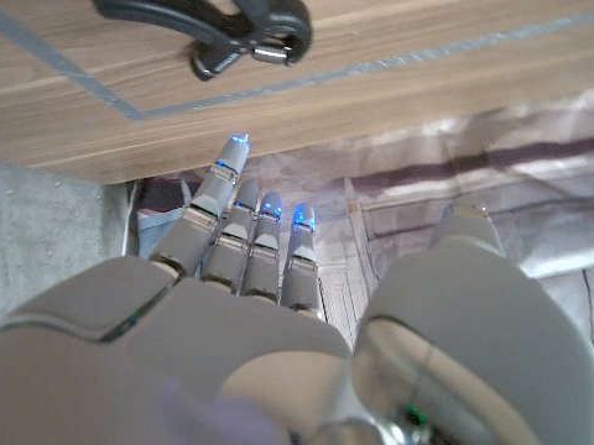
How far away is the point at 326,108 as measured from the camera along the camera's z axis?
40.6 cm

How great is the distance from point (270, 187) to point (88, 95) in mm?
354

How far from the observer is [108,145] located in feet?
1.26

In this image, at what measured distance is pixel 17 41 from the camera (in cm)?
19.3

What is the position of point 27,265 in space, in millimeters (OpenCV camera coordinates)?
(-406, 59, 396)

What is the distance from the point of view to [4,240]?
369 millimetres

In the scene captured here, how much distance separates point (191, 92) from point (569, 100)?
28.35 inches

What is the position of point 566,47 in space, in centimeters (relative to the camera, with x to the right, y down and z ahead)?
(34.3, -20.6, 37.1)

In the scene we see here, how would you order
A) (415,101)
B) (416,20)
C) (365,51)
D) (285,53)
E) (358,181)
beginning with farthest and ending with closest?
(358,181)
(415,101)
(365,51)
(416,20)
(285,53)

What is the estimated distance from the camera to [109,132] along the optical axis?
1.146ft

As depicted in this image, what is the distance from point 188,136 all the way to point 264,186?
206 millimetres

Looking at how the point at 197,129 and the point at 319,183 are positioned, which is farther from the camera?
the point at 319,183

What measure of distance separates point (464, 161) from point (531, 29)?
0.869 ft

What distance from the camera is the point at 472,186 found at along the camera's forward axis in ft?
1.79

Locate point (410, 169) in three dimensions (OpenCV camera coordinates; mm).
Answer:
(220, -95, 549)

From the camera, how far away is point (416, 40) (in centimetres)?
29.0

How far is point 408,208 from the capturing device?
1.739ft

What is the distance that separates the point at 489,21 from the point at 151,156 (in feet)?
1.56

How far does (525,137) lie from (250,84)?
559 millimetres

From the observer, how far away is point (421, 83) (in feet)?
1.28

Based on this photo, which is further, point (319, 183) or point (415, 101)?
point (319, 183)

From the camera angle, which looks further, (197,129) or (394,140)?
(394,140)

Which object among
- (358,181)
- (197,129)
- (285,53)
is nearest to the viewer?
(285,53)
